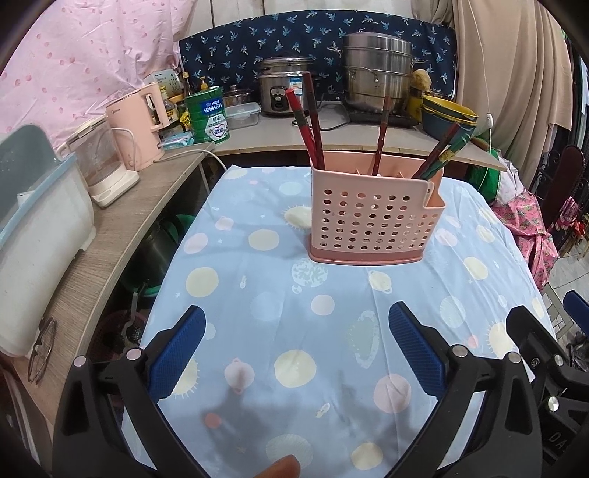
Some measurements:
**Question:** Of the two, the wooden counter near 110,235 and the blue dotted cloth near 279,294, which is closest to the camera? Tell me briefly.
**Answer:** I'd say the blue dotted cloth.

**Question:** What's the length of the vector from pixel 455,85 to the wooden counter near 110,235? Tell me briefly.
**Answer:** About 1.425 meters apart.

**Question:** Is it more than 0.2 meters from the camera to the pink perforated utensil basket near 372,217?
**Answer:** yes

**Question:** Find the distance between the rice cooker near 281,85 and the camera. Tell me briefly.
**Answer:** Roughly 0.719 meters from the viewpoint.

**Question:** Camera-to-pink kettle near 137,124 range? Tell me briefly.
**Answer:** The camera is 0.467 meters from the pink kettle near 137,124.

**Question:** Could you work out the distance between pixel 253,157 and the pink perforated utensil basket near 372,217? Tell me briefly.
**Answer:** Estimated: 0.496 meters.

